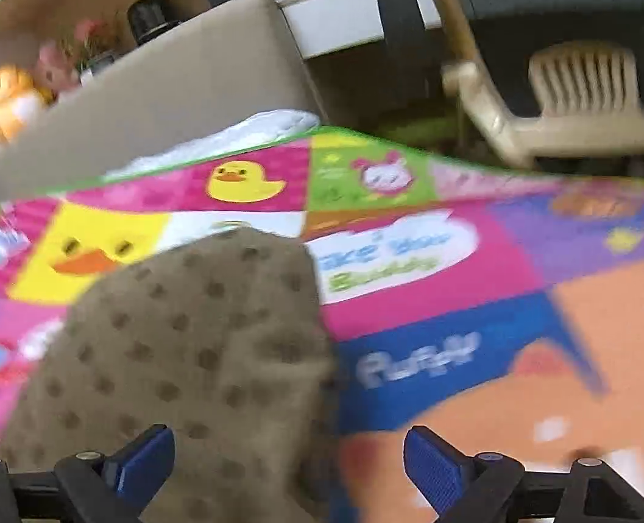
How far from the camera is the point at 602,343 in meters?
0.192

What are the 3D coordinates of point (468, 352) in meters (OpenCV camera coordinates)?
(0.076, 0.044, 0.220)

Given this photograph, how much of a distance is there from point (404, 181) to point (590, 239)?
1.400 ft

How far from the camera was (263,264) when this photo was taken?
0.210m

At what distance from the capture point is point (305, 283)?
0.212 metres

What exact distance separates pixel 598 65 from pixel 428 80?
12.06 inches

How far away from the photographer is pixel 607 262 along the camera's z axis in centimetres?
23.8

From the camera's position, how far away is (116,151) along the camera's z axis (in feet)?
4.314

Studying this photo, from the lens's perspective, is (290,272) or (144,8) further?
(144,8)

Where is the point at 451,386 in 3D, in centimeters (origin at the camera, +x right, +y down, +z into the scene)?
(6.3, 5.8, 20.6)

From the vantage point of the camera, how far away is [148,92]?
1189 millimetres

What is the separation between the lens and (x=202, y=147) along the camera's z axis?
3.465 ft

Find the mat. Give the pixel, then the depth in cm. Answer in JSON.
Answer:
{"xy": [554, 340], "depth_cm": 20.6}

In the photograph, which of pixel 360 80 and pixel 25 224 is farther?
pixel 360 80

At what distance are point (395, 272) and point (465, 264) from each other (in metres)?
0.048

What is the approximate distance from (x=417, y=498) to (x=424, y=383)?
0.064 m

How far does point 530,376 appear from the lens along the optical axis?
0.193 meters

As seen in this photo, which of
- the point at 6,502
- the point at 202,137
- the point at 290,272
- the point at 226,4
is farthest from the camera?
the point at 202,137
